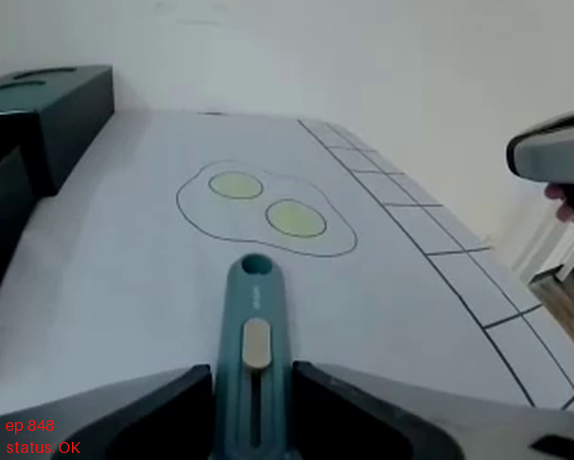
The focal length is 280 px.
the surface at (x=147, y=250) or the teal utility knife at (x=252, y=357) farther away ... surface at (x=147, y=250)
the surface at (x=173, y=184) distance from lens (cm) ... 21.4
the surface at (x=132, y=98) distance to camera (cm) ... 33.7
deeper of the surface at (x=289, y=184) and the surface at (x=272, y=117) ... surface at (x=272, y=117)
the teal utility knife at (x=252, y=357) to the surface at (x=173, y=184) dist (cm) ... 16.1
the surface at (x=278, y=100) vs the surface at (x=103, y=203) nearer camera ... surface at (x=103, y=203)
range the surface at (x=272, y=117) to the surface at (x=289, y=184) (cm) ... 20.9
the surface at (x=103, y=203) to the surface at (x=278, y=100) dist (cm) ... 31.9
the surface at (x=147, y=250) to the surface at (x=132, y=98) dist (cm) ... 30.1
